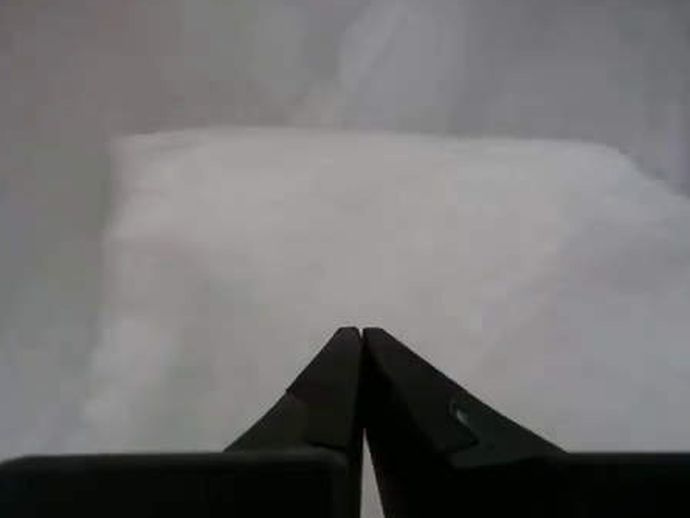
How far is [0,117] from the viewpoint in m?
0.245

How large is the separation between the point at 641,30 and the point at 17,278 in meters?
0.481

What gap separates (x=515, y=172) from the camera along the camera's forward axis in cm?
31.1

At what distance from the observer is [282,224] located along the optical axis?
0.252 m

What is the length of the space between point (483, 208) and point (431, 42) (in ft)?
0.450

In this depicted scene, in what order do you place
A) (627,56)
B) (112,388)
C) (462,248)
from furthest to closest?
(627,56) > (462,248) > (112,388)

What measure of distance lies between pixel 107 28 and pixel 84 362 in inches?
8.05

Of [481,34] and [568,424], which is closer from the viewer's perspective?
[568,424]

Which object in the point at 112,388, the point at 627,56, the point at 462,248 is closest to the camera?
the point at 112,388

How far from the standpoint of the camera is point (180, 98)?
0.912ft

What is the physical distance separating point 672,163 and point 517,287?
0.174m

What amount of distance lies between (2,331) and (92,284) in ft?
0.129

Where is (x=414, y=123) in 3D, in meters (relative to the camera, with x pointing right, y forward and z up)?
(0.042, 0.310, 0.083)

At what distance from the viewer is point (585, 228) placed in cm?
30.3

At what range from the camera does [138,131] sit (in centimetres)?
26.1

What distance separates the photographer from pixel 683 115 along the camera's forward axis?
0.380m

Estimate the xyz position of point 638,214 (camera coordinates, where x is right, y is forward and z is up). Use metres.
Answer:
(0.180, 0.320, 0.027)

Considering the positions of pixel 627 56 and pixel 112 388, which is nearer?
pixel 112 388

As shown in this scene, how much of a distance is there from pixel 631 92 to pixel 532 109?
9.5 centimetres

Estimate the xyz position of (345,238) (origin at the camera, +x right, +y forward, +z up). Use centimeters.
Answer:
(-0.1, 25.7, 1.1)

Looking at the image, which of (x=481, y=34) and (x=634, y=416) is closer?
(x=634, y=416)

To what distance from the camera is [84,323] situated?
0.207 meters

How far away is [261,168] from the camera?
0.267m
